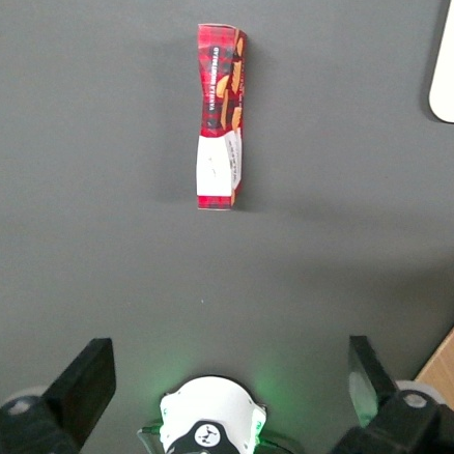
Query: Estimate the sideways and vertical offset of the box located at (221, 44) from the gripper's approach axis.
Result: 2.7 centimetres left, 18.9 centimetres up
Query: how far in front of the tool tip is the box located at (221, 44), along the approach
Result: 32.2 centimetres
